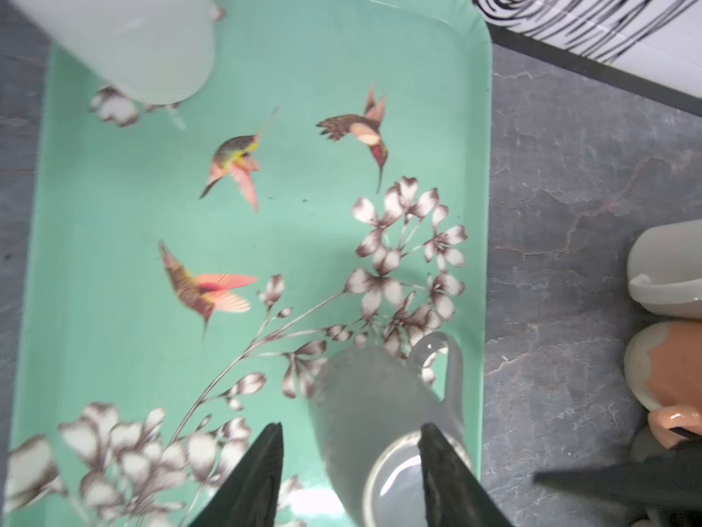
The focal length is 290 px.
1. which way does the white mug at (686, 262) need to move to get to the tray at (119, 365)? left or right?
left
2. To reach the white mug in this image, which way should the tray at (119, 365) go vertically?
up
